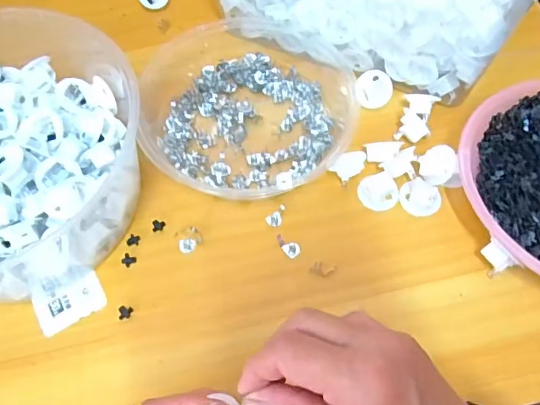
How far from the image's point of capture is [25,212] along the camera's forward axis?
358 millimetres

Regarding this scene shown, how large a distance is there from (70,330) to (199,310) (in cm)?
9.4

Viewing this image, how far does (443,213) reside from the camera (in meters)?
0.394

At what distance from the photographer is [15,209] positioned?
0.355 metres

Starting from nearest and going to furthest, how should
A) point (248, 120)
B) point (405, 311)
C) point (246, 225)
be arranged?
point (405, 311), point (246, 225), point (248, 120)

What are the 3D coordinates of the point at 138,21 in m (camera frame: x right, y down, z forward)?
(-0.140, -0.193, 0.515)

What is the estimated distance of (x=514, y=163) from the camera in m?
0.398

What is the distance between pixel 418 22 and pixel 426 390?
291mm

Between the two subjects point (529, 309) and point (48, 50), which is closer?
point (529, 309)

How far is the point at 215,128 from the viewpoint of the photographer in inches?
17.15

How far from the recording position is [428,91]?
1.449 ft

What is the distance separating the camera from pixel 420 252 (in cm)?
38.1

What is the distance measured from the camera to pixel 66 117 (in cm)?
38.2

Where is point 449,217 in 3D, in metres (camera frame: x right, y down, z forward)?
(0.146, 0.013, 0.393)

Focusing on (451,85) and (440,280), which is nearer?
(440,280)

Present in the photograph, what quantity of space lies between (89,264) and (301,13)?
284mm

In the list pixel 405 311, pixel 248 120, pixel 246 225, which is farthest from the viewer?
pixel 248 120

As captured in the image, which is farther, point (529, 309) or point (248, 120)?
point (248, 120)

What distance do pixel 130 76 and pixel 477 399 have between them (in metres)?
0.328

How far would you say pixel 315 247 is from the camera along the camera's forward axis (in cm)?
38.0

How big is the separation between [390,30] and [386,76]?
4.7cm

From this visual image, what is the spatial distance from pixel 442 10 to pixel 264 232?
21.8cm

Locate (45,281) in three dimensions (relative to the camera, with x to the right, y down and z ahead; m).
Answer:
(-0.169, 0.059, 0.365)
